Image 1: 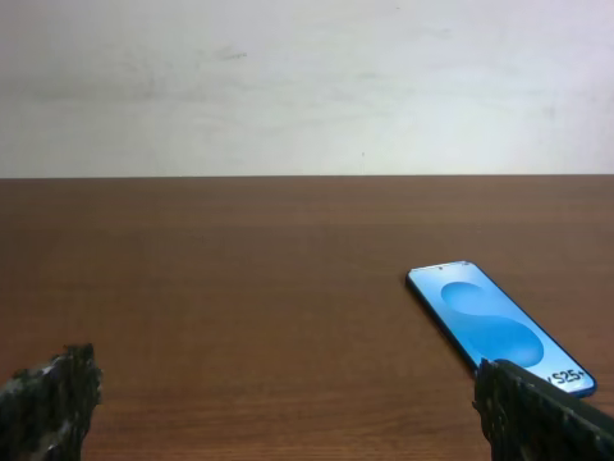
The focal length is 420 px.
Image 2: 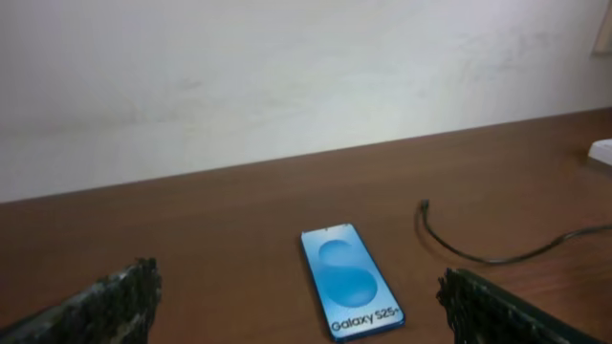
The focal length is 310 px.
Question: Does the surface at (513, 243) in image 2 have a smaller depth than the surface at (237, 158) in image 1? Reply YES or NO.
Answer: YES.

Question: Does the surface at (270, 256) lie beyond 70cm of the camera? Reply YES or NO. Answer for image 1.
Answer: NO.

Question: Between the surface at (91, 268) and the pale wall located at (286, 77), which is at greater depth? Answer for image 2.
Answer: pale wall located at (286, 77)

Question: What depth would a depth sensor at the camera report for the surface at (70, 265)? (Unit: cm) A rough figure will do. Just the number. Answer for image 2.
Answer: 41

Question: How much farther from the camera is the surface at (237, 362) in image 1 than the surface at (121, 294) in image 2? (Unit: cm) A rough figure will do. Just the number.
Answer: 24

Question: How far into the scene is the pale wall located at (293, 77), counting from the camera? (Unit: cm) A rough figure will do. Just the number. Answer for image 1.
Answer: 56

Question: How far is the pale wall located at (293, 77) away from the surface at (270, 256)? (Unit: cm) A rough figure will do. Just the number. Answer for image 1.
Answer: 26

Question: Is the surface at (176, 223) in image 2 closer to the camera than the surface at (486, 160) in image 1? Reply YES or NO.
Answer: YES.

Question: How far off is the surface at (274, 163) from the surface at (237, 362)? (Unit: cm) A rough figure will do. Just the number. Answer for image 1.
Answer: 36

